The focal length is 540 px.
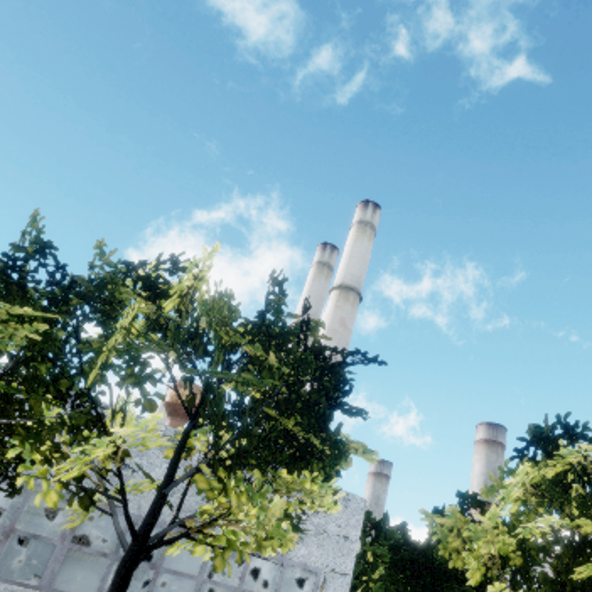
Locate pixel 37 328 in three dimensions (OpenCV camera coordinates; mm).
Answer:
(-3873, 567, 8936)

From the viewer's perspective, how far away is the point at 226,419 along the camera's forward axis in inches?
443

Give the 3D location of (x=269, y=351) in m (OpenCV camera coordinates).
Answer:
(-0.47, 1.20, 11.14)

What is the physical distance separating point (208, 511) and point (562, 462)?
752 centimetres

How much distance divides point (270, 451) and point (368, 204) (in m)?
31.9

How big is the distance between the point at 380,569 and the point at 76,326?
26.3m

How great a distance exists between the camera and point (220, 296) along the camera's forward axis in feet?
35.4

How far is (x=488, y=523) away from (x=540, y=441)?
2559mm

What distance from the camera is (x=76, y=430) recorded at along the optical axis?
11.2m

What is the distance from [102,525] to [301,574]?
23.1 metres

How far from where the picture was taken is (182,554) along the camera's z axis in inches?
1066

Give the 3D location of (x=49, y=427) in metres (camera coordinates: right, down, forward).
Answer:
(-4.09, 2.31, 9.69)

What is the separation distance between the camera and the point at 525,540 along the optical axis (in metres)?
22.0

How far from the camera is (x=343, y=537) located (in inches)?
737

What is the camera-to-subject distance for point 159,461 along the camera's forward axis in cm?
1741

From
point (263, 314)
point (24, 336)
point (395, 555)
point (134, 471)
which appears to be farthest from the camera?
point (395, 555)

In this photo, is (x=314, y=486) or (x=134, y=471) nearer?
(x=314, y=486)

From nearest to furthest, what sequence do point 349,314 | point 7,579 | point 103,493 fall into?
1. point 103,493
2. point 7,579
3. point 349,314

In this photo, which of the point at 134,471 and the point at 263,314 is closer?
the point at 263,314

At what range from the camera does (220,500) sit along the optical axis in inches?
463

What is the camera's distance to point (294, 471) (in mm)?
11291

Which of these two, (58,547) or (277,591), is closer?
(58,547)

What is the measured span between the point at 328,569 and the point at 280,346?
36.9 ft
